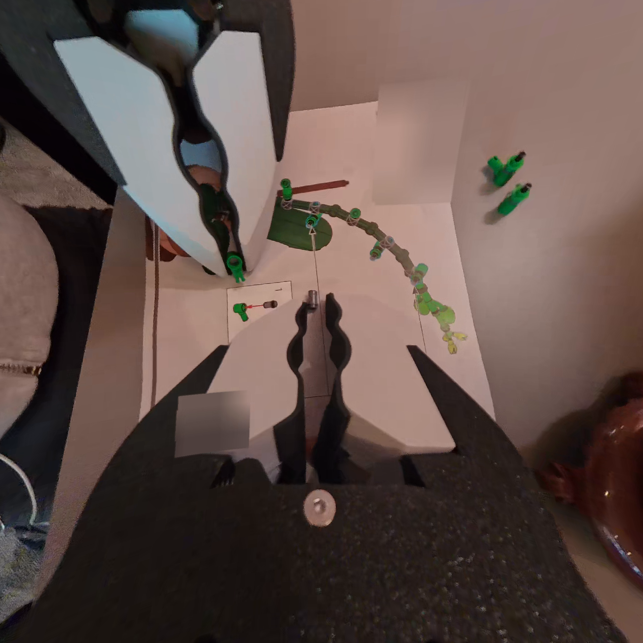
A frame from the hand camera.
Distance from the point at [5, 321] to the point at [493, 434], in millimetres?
293 mm.
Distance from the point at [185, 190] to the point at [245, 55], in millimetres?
54 mm.
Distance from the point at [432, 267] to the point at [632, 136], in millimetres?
134 mm.
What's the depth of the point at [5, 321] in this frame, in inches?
7.5 in.
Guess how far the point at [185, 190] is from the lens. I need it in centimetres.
11.4 cm.
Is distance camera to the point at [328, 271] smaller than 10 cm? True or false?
False.
